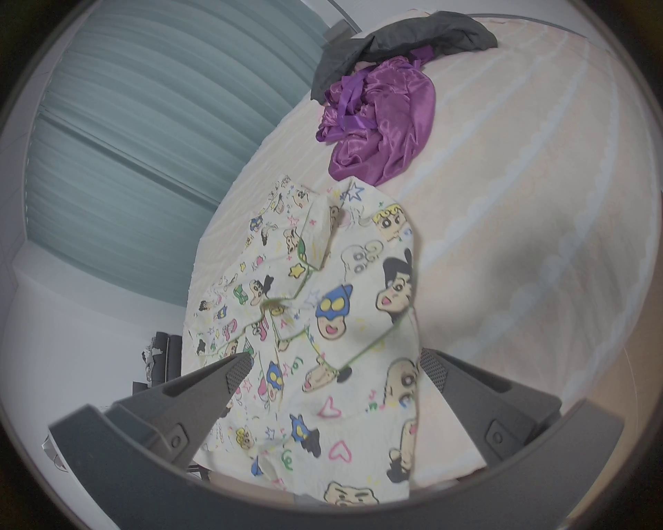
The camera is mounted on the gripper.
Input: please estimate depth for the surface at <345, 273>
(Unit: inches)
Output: ~6.9 in.
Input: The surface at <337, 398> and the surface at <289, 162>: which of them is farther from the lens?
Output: The surface at <289, 162>.
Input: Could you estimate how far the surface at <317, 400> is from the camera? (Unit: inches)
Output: ~5.5 in.
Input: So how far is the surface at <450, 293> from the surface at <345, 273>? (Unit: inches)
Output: ~3.8 in.
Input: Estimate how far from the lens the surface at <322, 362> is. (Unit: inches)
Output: ~6.2 in.
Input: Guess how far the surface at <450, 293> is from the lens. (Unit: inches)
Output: ~4.6 in.
